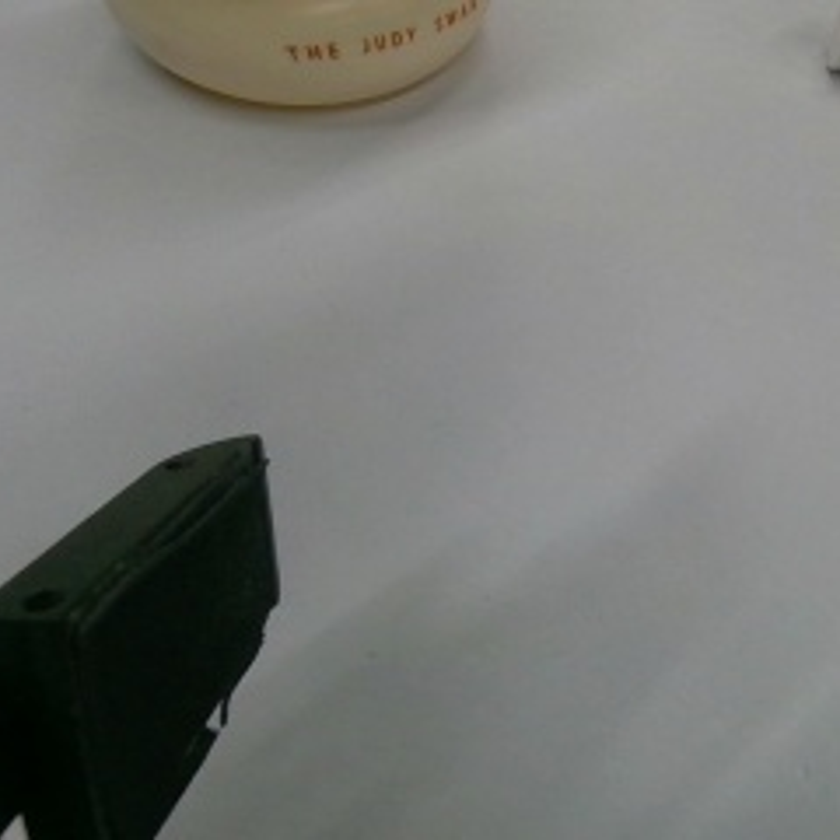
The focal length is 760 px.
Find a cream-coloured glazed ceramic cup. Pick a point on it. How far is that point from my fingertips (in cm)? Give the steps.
Where the fingertips would meet: pixel (597, 470), depth ~ 11.4 cm
Cream-coloured glazed ceramic cup: pixel (267, 50), depth ~ 17.3 cm
Forward = object depth - fingertip depth = 17.3 - 11.4 = 5.9 cm
Right of the fingertips ~ -7.0 cm
Down from the fingertips ~ -9.2 cm
Distance = sqrt(forward**2 + right**2 + down**2) = sqrt(5.9**2 + (-7.0)**2 + (-9.2)**2) = 13.0 cm
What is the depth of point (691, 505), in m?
0.15
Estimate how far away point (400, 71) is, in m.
0.19
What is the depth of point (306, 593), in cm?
13.2
